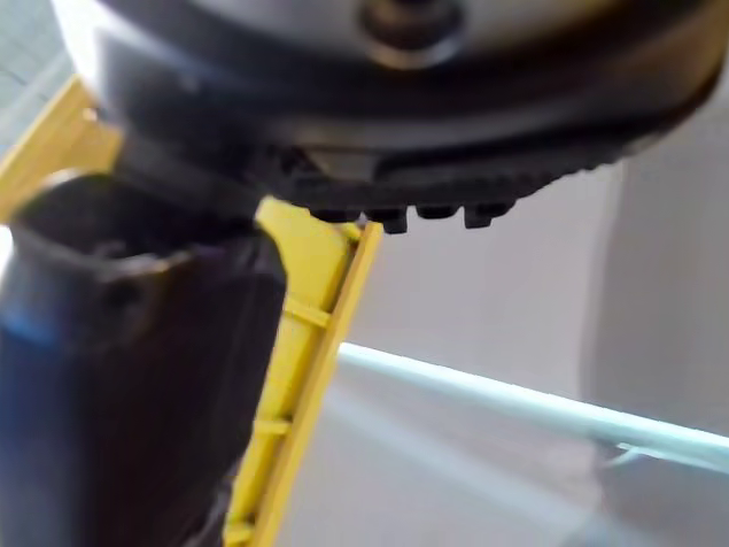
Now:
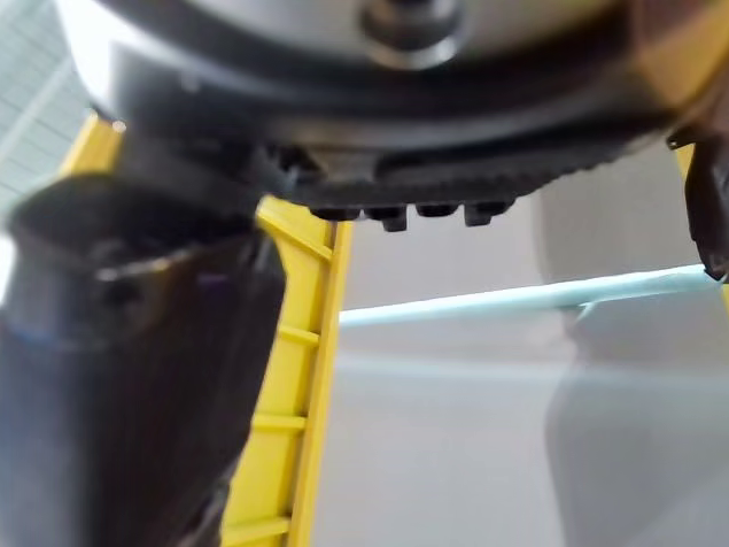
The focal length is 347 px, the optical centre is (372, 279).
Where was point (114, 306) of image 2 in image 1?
on the gripper
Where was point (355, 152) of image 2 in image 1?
on the gripper
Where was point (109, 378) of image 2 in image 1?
on the gripper
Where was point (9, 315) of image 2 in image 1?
moved
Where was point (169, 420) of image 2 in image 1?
on the gripper
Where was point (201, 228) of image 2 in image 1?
on the gripper
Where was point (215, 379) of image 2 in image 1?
on the gripper
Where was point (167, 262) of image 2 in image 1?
on the gripper
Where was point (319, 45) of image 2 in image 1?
moved
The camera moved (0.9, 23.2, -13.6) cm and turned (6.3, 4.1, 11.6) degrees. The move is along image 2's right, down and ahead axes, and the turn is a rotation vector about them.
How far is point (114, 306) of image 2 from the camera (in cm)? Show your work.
Same point in image 1: it moves with the camera, so can't triangulate
Depth ≈ 4.4 cm
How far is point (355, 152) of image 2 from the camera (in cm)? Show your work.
Same point in image 1: it moves with the camera, so can't triangulate
Depth ≈ 5.6 cm
